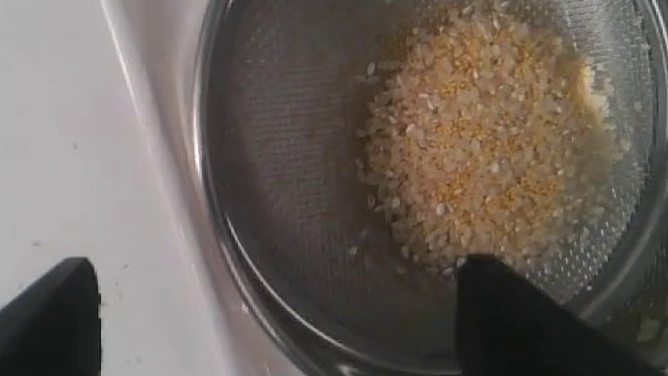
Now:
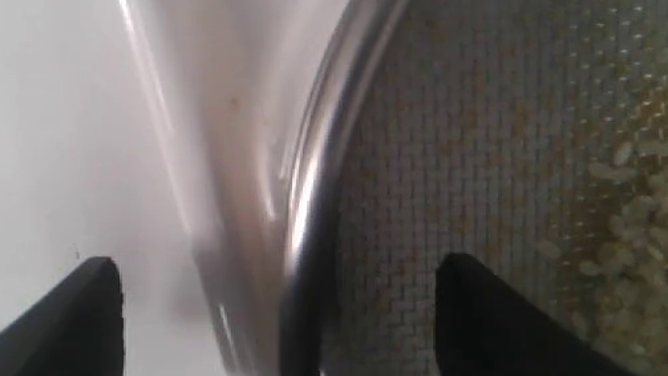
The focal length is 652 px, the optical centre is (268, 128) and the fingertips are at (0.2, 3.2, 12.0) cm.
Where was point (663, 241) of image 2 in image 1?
[396, 113]
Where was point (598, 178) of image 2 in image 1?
[360, 83]
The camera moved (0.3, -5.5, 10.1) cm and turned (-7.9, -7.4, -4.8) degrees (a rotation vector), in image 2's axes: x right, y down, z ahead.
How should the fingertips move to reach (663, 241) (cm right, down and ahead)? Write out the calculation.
Same point in image 1: (396, 113)
Lens distortion: small
Corrected for the turn = (396, 113) rotated by (7.9, 7.4, 4.8) degrees = (493, 35)
Parallax in y = 35 - 241 = -206 px
Pixels from centre = 35 - 128 = -93 px
Depth = (focal length * move down - pixels from centre * move ahead) / parallax = (652 * (-5.5) - (-93) * 10.1) / (-206) = (-3586 - (-939.3)) / (-206) = -2646.7 / (-206) = 12.8 cm
Right of the camera = (x - centre x) * depth / focal length = (663 - 268) * 12.8 / 652 = 7.8 cm
Down from the camera = (y - centre y) * depth / focal length = (241 - 128) * 12.8 / 652 = 2.2 cm
Offset = (right, down, depth) - fingertips = (7.8, 2.2, 12.8) - (0.2, 3.2, 12.0) = (7.6, -1.0, 0.8) cm
Between the fingers? no
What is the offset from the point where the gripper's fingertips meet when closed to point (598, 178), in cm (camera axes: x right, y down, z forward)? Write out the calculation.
Same point in image 1: (360, 83)
Lens distortion: small
Corrected for the turn = (360, 83) rotated by (7.9, 7.4, 4.8) degrees = (458, 1)
Parallax in y = 1 - 178 = -177 px
Pixels from centre = 1 - 128 = -127 px
Depth = (focal length * move down - pixels from centre * move ahead) / parallax = (652 * (-5.5) - (-127) * 10.1) / (-177) = (-3586 - (-1282.7)) / (-177) = -2303.3 / (-177) = 13.0 cm
Right of the camera = (x - centre x) * depth / focal length = (598 - 268) * 13.0 / 652 = 6.6 cm
Down from the camera = (y - centre y) * depth / focal length = (178 - 128) * 13.0 / 652 = 1.0 cm
Offset = (right, down, depth) - fingertips = (6.6, 1.0, 13.0) - (0.2, 3.2, 12.0) = (6.4, -2.2, 1.0) cm
Between the fingers? no
